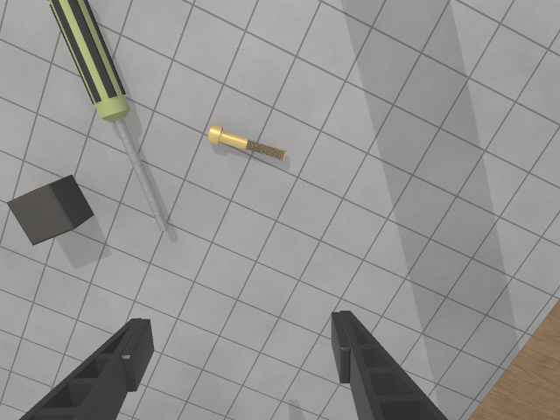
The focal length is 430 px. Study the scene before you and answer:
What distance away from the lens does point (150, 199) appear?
0.702ft

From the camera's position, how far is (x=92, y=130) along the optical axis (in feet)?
0.703

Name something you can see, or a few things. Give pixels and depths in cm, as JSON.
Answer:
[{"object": "block", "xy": [51, 210], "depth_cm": 20.2}, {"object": "bolt", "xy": [241, 142], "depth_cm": 20.7}, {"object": "screwdriver", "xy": [101, 82], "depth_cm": 19.3}]

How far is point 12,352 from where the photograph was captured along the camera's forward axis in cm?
25.5

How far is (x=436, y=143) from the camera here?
0.699 ft

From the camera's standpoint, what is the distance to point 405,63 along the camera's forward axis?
202 millimetres

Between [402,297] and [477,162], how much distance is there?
3.25 inches

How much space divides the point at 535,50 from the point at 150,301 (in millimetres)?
235

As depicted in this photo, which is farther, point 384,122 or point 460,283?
point 460,283

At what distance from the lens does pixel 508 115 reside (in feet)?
0.683

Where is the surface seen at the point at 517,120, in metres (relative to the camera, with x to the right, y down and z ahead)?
(0.116, -0.044, 0.209)

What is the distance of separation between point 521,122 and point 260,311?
0.549ft

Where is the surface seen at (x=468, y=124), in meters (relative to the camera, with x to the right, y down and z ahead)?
(0.093, -0.042, 0.210)

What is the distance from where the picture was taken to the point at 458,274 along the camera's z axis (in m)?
0.234

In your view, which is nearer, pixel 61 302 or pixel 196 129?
pixel 196 129

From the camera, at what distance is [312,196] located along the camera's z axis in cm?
22.3

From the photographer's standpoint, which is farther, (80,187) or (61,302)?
(61,302)

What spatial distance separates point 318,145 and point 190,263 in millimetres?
95
